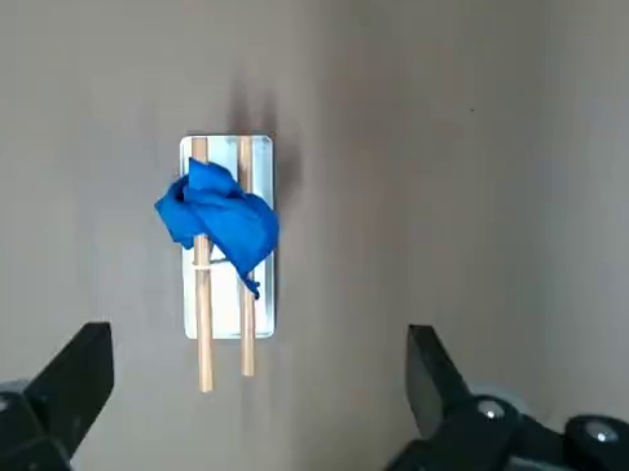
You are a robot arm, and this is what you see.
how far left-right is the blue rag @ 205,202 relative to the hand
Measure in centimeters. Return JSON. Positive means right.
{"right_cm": -7.1}

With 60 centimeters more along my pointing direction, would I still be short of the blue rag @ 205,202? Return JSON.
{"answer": false}

